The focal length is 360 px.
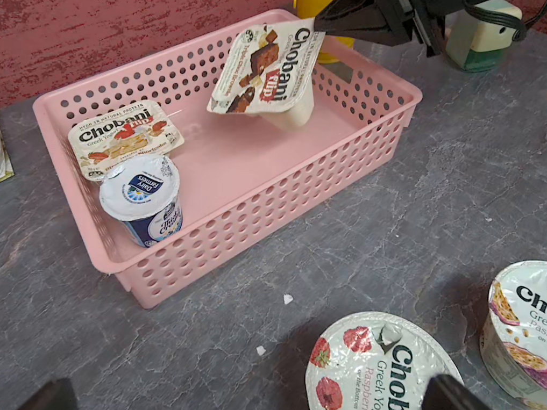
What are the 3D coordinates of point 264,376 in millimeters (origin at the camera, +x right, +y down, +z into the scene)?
(-8, 125, 289)

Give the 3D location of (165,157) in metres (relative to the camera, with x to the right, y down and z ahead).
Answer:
(-0.104, -0.043, 0.338)

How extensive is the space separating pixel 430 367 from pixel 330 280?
0.370 feet

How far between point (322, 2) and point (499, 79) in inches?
10.64

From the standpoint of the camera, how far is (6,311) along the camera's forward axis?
32.0 cm

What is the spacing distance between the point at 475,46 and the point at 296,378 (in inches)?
18.71

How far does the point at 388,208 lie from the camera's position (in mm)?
389

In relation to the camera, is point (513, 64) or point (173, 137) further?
point (513, 64)

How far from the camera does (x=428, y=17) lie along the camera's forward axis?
0.287 m

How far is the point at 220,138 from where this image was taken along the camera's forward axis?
454mm

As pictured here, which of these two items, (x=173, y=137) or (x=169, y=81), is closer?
(x=173, y=137)

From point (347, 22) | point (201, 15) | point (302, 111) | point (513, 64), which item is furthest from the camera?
point (201, 15)

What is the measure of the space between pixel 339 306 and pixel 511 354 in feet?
0.405

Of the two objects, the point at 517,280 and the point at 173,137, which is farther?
the point at 173,137

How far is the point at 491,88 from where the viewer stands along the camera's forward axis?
0.514 metres

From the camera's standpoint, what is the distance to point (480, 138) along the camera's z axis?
45.4cm

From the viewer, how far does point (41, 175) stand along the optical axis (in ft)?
1.388

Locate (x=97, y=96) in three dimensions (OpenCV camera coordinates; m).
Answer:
(-0.209, -0.120, 0.411)

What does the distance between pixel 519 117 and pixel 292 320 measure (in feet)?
1.270

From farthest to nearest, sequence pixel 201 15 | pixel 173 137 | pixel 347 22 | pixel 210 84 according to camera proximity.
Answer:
1. pixel 201 15
2. pixel 210 84
3. pixel 173 137
4. pixel 347 22

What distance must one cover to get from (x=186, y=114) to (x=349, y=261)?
0.285 metres

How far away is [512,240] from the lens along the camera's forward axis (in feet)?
1.199

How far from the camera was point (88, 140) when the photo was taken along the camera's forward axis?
39.4 centimetres
